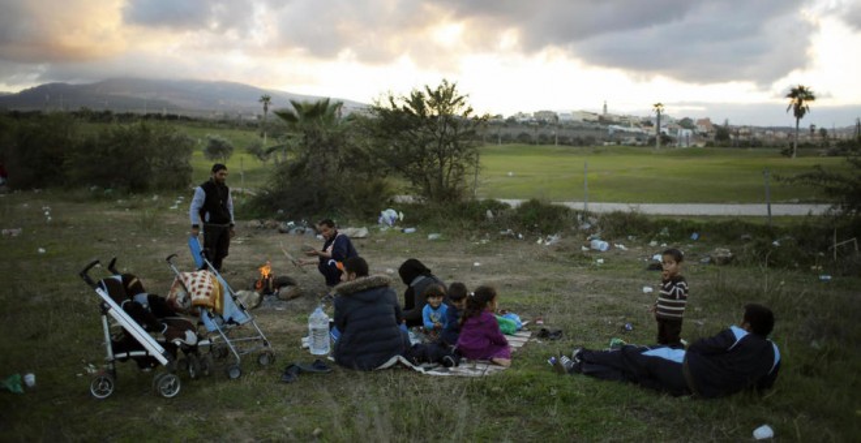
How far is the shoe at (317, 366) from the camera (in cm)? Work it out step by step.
Edges: (299, 367), (331, 367)
True span across the view ≈ 30.3 cm
Span in pixels = 331 − 299 = 32 px
Focal length ≈ 650 px
Distance from the camera = focal length × true span / span in pixels = 650 × 30.3 / 32 = 615.5 cm
